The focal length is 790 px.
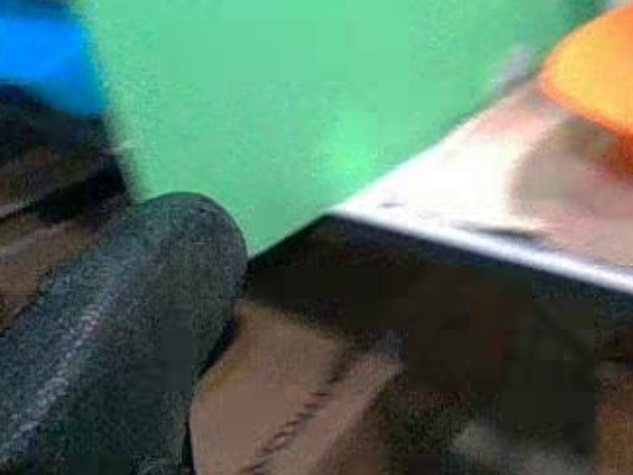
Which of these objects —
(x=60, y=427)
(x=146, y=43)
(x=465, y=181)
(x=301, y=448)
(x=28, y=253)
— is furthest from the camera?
(x=28, y=253)

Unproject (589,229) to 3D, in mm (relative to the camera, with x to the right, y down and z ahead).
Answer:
(133, -3, 375)

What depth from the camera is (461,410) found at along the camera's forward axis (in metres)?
1.077

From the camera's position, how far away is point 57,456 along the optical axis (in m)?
0.066

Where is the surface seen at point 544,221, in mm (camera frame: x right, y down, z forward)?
(114, -7, 386)

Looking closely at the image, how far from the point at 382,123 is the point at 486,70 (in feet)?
0.307

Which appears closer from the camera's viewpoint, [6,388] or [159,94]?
[6,388]

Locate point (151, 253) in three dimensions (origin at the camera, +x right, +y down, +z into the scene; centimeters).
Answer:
(-1.6, 0.1, 8.2)

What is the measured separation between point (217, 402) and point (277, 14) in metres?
0.305

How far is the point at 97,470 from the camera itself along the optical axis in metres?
0.070

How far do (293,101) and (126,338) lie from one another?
0.335 metres

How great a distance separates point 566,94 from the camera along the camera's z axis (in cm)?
38.7

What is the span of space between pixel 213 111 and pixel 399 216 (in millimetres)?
112

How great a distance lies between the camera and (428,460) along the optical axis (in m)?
1.039

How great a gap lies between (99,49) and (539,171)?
0.766 feet

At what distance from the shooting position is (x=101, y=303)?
74 millimetres

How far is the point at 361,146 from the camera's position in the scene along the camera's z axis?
43.7cm

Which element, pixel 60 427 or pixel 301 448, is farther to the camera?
pixel 301 448

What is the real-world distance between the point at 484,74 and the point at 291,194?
6.31 inches

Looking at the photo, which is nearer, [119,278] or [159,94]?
[119,278]

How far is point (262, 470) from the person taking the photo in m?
0.522

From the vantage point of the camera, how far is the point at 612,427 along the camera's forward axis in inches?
23.10

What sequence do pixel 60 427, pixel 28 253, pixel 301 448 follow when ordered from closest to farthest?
pixel 60 427, pixel 301 448, pixel 28 253
